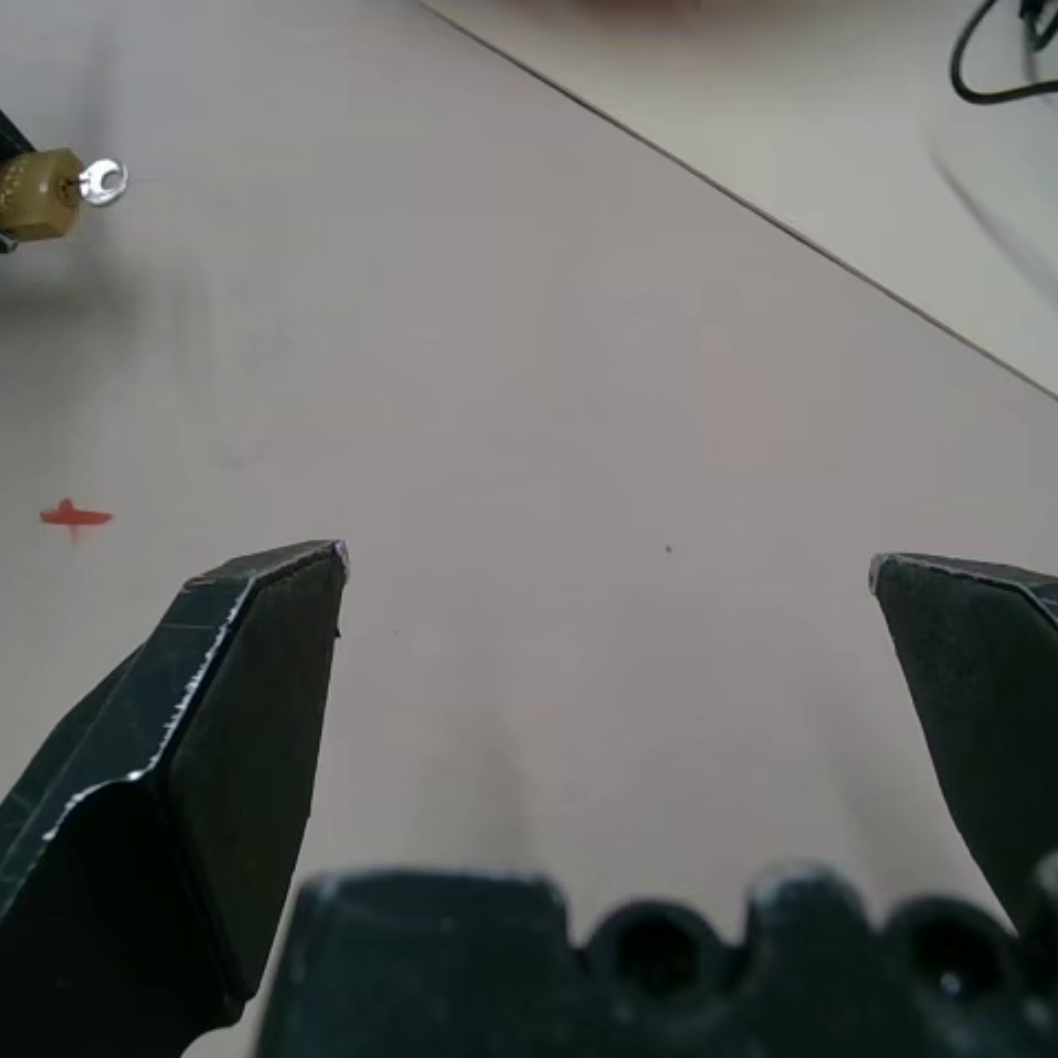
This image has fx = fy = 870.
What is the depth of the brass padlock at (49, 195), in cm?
22.8
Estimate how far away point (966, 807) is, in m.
0.083
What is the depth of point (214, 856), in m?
0.063
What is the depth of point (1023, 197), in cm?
30.8
